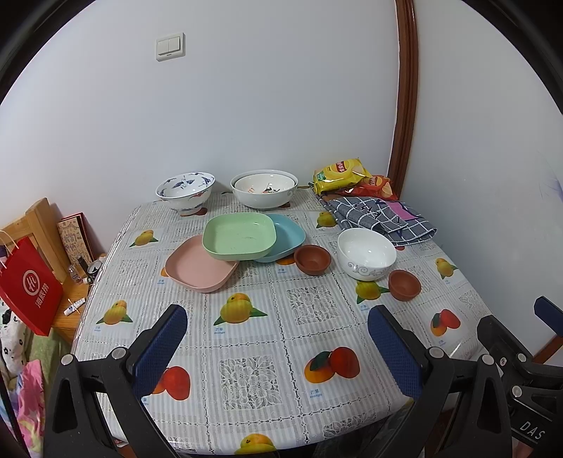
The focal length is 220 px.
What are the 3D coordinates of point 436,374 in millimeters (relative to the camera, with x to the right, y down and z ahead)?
(57, 46, 52)

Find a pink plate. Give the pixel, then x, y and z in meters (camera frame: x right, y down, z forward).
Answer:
(197, 269), at (-0.164, 0.049, 0.416)

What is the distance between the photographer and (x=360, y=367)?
269 millimetres

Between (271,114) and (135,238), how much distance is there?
21.49 inches

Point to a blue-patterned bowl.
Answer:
[185,192]

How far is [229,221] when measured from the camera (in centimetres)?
47.3

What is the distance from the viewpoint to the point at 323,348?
29.8 centimetres

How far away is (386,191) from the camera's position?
61.1 cm

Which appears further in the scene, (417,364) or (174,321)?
(174,321)

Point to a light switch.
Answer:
(170, 45)

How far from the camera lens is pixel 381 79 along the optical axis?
21.52 inches

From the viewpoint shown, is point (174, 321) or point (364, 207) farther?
point (364, 207)

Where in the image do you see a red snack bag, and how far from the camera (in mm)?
[376, 186], 626 mm

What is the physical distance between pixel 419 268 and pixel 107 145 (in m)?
1.00

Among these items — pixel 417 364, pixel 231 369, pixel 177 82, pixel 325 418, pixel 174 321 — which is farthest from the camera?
pixel 177 82

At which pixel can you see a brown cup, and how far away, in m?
(404, 285), 0.373 m

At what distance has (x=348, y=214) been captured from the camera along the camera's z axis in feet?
1.66

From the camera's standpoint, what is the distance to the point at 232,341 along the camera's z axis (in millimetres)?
303

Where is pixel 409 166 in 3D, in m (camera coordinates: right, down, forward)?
(0.517, -0.311, 0.704)

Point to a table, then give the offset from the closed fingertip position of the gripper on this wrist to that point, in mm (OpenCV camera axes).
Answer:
[267, 348], offset (-16, 119, 167)

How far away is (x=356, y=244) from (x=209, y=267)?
1.016 ft

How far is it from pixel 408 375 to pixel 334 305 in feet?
1.00

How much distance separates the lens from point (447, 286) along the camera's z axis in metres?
0.38
